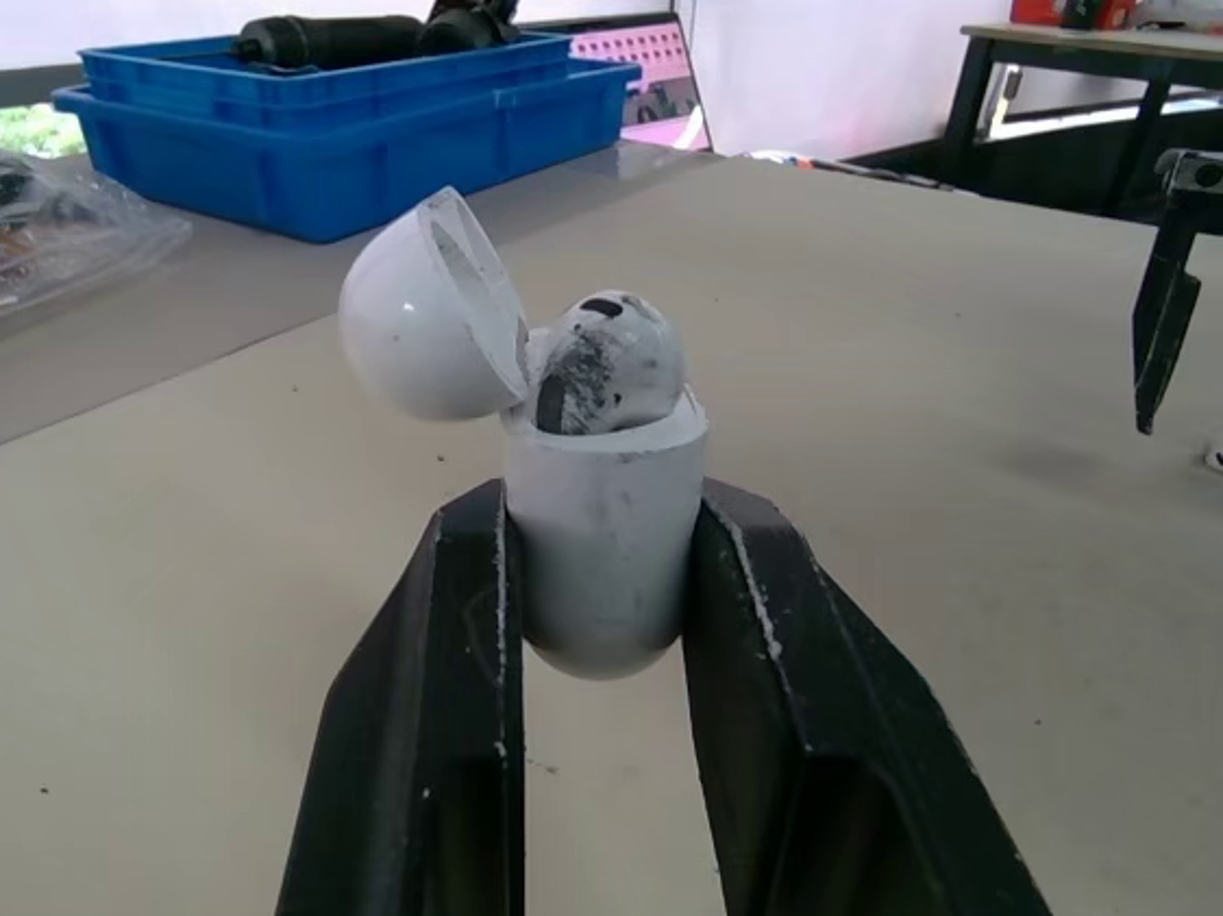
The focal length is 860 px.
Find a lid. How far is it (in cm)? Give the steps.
Position in the image: (431, 327)
Opposite edges: (379, 235), (487, 414)
Apparent size = √((487 - 379)² + (414 - 235)²) = 209 px
True size ≈ 1.9 cm
Distance from the camera = focal length × true size / apparent size = 860 × 1.9 / 209 = 7.8 cm
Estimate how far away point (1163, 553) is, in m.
0.237
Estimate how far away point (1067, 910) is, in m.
0.148
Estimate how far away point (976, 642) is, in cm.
20.5
